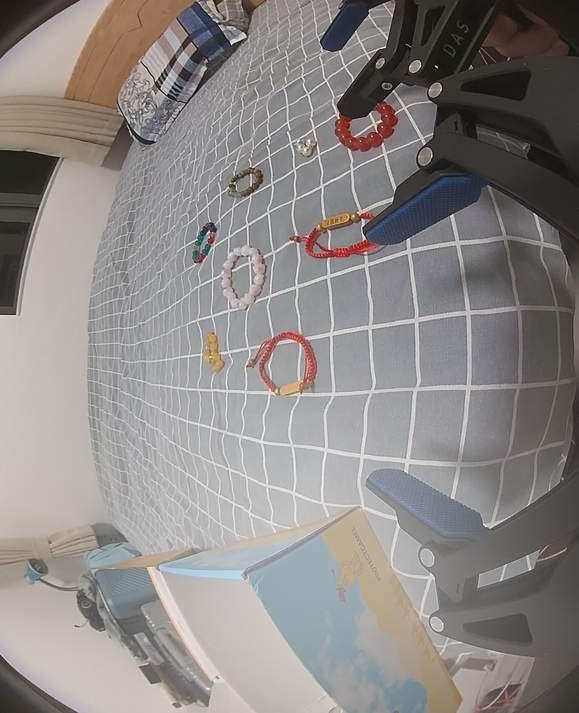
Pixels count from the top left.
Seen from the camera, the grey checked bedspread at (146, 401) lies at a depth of 60.3 centimeters.
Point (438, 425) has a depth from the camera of 15.8 centimeters.
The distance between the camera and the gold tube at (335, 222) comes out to 21.7 centimeters.
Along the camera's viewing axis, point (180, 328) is 42.9 centimeters out.
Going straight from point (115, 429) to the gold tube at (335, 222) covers 93.9 centimeters.
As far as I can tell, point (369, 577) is 15.2 centimeters from the camera.
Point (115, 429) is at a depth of 79.9 centimeters.
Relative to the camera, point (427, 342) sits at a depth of 16.9 centimeters.
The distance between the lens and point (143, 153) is 80.5 centimeters.
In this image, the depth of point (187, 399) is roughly 40.0 centimeters.
